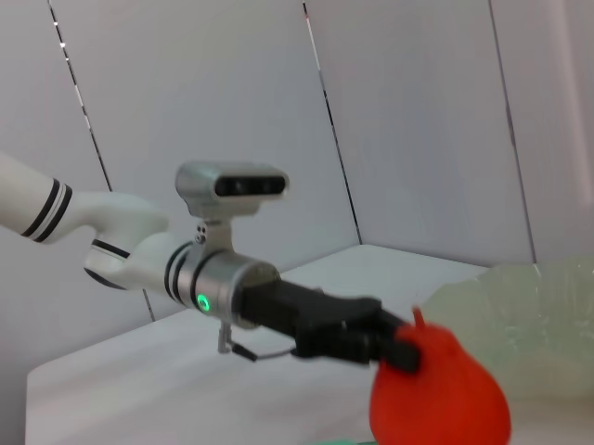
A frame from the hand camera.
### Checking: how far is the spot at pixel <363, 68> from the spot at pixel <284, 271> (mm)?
about 378 millimeters

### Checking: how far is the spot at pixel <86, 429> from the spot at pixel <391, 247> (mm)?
about 571 millimeters

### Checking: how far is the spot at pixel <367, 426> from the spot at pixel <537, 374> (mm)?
about 144 millimeters

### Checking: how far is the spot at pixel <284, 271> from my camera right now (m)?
about 1.014 meters

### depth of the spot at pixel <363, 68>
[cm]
about 87.6 centimeters

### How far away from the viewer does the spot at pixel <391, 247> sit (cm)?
about 98.5 centimeters

